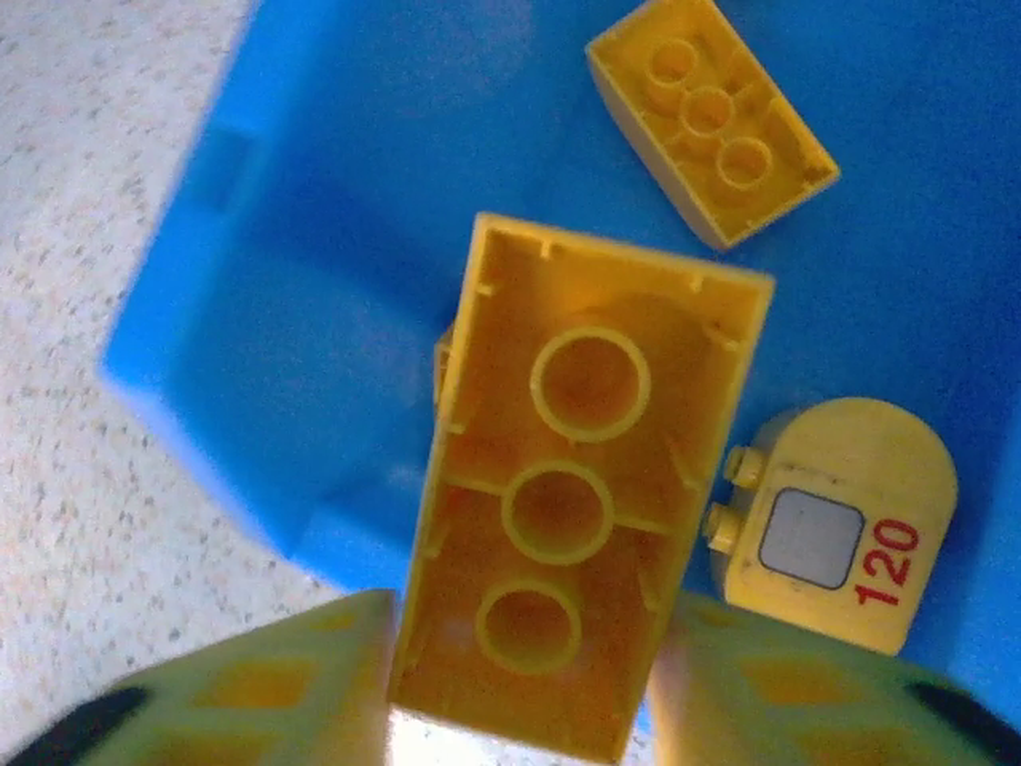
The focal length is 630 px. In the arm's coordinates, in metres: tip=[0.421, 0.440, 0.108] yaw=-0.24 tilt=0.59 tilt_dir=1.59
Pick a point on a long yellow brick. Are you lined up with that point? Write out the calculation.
Long yellow brick: pixel (583, 479)
Spot straight below the gripper: (522, 621)
Gap right in the image: about 0.010 m
Gap up in the image: about 0.022 m
Image right, in the arm's axes = (cos(yaw), sin(yaw)) = (cos(-0.24), sin(-0.24)) = (0.971, -0.238)
Image up, in the arm's axes = (-sin(yaw), cos(yaw)) = (0.238, 0.971)
Move = gap right * image right + gap up * image up = 0.010 * (0.971, -0.238) + 0.022 * (0.238, 0.971) = (0.015, 0.019) m
Goal = tip + move = (0.421, 0.440) + (0.015, 0.019) = (0.436, 0.459) m
Distance to move = sqrt(0.015^2 + 0.019^2) = 0.024 m
Lined up (within 0.02 m)? 0.024 >= 0.02, so no
